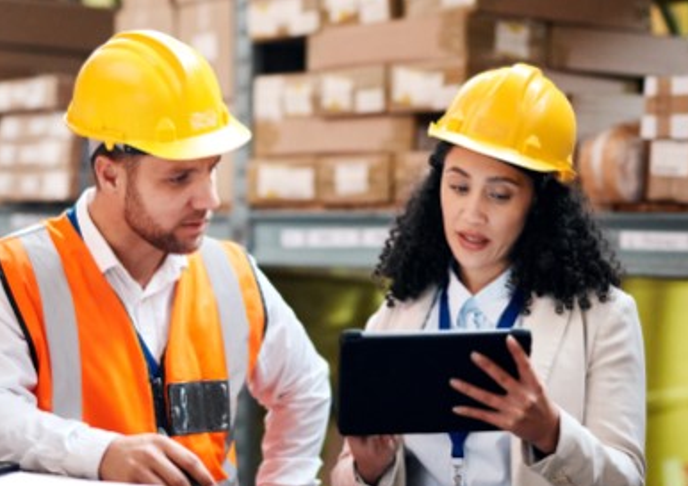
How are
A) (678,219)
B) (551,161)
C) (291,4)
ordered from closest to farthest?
(551,161)
(678,219)
(291,4)

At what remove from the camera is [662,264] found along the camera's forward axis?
414 centimetres

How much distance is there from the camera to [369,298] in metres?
6.14

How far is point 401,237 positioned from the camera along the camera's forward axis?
9.53 feet

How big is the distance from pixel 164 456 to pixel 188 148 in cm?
67

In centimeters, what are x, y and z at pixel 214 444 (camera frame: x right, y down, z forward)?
(-25, 39, 273)

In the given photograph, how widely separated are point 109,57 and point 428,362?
926mm

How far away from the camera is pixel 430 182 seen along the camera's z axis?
2.95 m

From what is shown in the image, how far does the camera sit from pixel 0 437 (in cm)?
246

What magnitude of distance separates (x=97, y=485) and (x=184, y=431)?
61 cm

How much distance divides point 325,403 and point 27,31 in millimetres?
4182

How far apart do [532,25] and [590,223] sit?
2.21m

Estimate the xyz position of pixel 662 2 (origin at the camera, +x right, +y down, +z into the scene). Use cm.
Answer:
(129, -97, 572)

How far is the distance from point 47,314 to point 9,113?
13.6 feet

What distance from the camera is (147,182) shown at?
107 inches

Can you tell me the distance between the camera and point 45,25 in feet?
22.3

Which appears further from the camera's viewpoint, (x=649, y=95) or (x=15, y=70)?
(x=15, y=70)

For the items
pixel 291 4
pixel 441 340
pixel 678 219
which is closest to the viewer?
pixel 441 340

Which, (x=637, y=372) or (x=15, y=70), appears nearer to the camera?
(x=637, y=372)

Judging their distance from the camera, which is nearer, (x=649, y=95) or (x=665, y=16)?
(x=649, y=95)

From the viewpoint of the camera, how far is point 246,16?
558 centimetres

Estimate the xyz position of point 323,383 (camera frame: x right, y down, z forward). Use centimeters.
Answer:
(-4, 31, 308)
